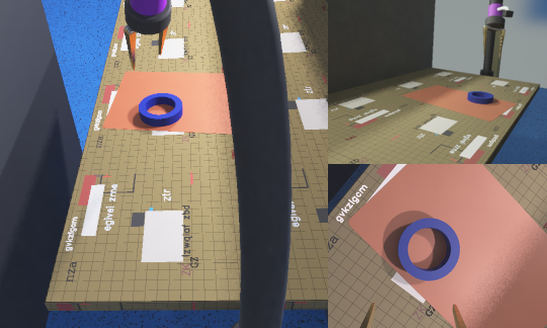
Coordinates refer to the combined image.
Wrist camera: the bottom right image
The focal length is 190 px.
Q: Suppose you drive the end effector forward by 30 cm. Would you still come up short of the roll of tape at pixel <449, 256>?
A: Nope
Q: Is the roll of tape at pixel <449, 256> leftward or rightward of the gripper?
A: Going by the photo, right.
